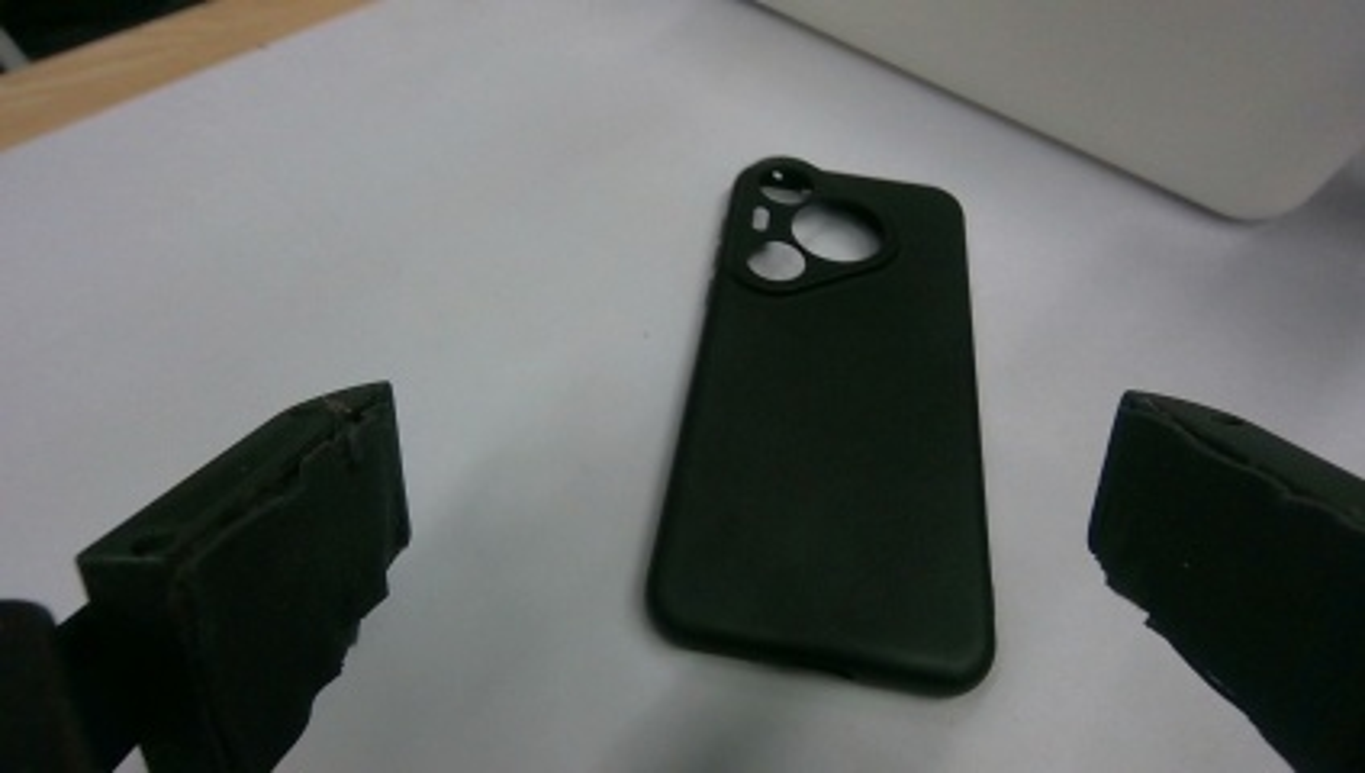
Of the left or right border of the picture, which does the wooden strip sit nearer to? Left
Would the wooden strip get closer to the centre if the camera's view shifted right? No
